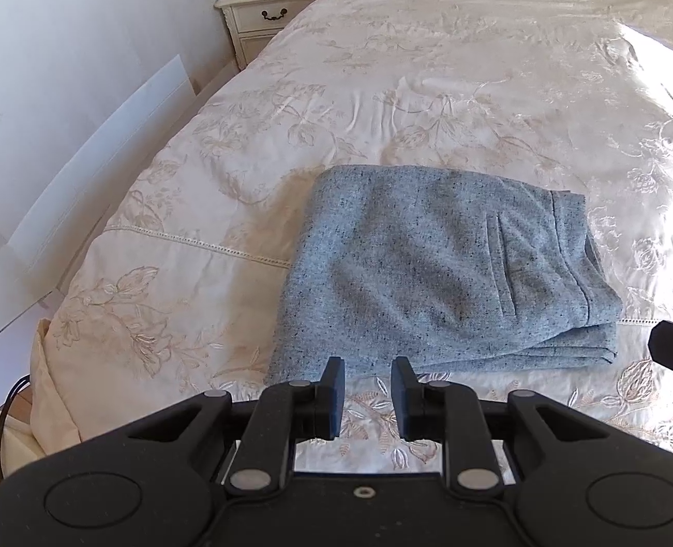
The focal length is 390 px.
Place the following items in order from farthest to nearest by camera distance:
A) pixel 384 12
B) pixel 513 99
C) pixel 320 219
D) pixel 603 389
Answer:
pixel 384 12 > pixel 513 99 > pixel 320 219 > pixel 603 389

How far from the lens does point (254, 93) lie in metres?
0.58

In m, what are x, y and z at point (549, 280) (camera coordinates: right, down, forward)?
(0.199, 0.006, 0.323)

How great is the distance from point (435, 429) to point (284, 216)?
0.34 metres

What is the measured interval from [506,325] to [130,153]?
4.214ft

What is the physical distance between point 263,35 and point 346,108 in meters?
1.28

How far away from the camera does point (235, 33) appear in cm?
145.8

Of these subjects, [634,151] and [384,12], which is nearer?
[634,151]

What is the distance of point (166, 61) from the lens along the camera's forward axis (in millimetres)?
1191

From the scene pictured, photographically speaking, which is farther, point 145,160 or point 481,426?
point 145,160

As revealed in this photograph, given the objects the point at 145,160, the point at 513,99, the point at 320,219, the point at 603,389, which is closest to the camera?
the point at 603,389

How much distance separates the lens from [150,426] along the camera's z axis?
7.7 cm

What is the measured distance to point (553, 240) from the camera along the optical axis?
34.9 cm

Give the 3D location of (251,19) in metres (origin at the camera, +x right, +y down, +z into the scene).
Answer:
(-0.389, -1.096, 1.384)

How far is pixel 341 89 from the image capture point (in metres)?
0.54

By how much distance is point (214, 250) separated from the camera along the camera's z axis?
1.296ft

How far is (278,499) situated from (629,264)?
1.378ft

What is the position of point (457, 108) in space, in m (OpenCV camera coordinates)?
(0.167, -0.233, 0.489)

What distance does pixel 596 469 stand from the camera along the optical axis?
5.2cm

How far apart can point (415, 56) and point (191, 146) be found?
0.41 meters

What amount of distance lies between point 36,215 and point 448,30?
114.0cm

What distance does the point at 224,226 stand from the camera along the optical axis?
16.27 inches

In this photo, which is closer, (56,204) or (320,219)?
(320,219)
